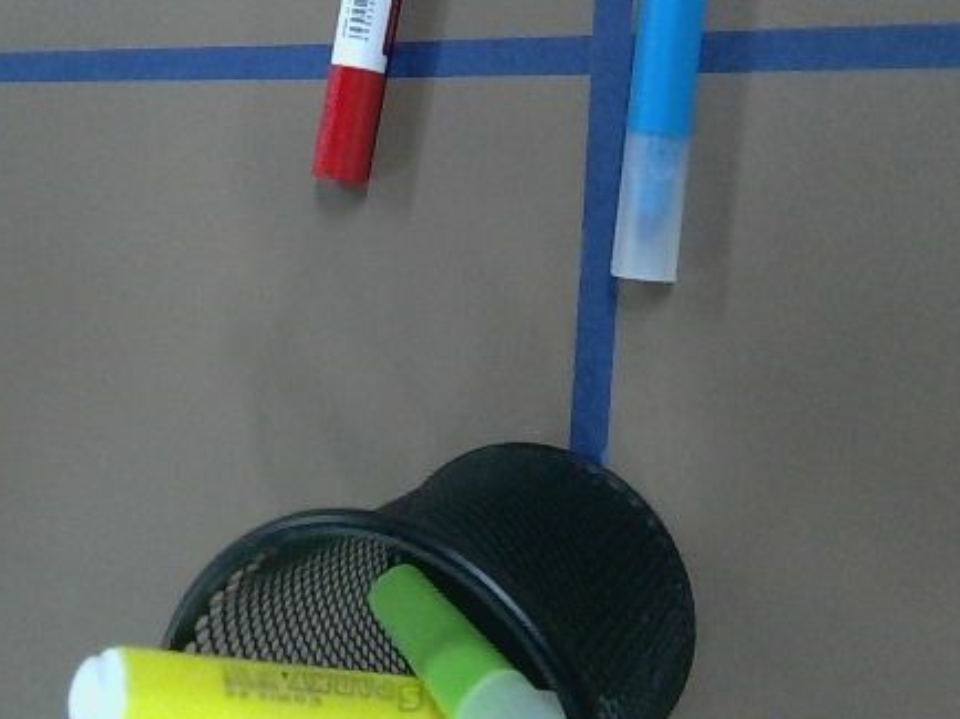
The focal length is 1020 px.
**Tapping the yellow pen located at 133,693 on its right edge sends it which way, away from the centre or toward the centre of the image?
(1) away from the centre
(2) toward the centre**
(1)

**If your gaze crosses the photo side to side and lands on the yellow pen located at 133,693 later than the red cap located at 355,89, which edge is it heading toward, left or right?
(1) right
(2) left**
(2)

